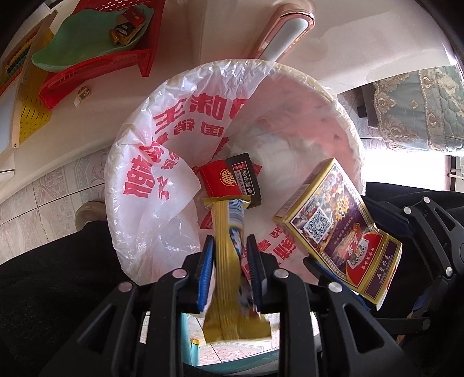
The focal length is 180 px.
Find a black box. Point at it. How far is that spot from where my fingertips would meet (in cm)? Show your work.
Where the fingertips would meet: pixel (229, 241), depth ≈ 13.1 cm
Black box: pixel (244, 177), depth ≈ 33.2 cm
Ahead = object depth - fingertip depth = 33.2 - 13.1 = 20.1 cm
Right of the fingertips ≈ 2.9 cm
Down from the fingertips ≈ -6.8 cm
Total distance = √(ahead² + right² + down²) = √(20.1² + 2.9² + (-6.8)²) = 21.4 cm
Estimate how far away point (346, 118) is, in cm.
13.2
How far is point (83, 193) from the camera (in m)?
0.312
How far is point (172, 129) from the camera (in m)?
0.166
